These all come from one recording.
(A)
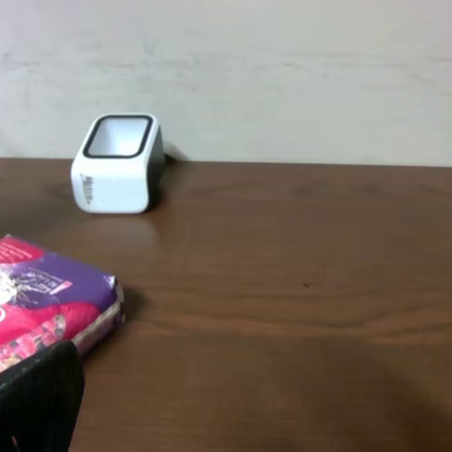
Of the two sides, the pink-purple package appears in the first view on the left.
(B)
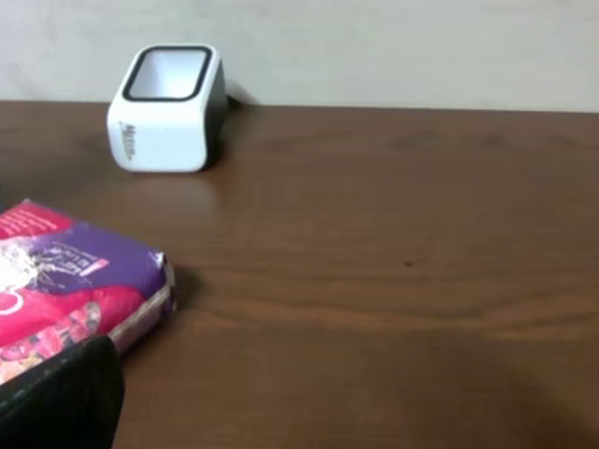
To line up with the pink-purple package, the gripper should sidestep left.
